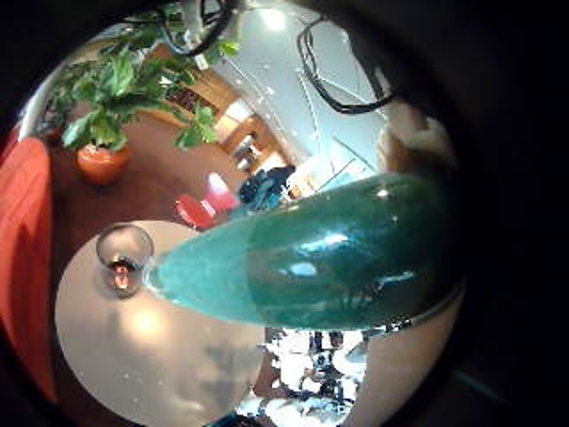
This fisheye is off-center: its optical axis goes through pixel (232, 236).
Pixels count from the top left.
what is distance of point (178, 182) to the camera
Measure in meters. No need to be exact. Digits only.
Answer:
2.23
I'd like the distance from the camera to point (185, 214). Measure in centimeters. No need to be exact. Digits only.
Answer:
126
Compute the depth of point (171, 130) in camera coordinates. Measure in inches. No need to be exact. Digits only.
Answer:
146
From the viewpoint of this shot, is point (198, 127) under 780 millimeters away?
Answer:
no
